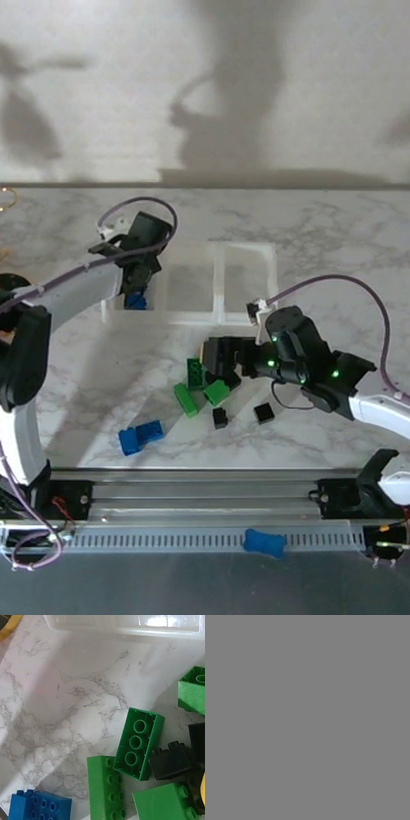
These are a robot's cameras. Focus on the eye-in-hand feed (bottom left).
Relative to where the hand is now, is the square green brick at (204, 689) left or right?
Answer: The answer is right.
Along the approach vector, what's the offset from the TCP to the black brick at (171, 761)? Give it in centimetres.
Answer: Approximately 7.2 centimetres.
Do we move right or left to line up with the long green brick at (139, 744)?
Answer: Hmm, right.
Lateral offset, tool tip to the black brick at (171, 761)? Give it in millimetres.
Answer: 64 millimetres to the right.
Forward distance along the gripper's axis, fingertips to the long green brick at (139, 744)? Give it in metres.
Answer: About 0.112 metres, forward only.
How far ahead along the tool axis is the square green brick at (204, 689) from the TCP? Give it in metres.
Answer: Still 0.096 metres.
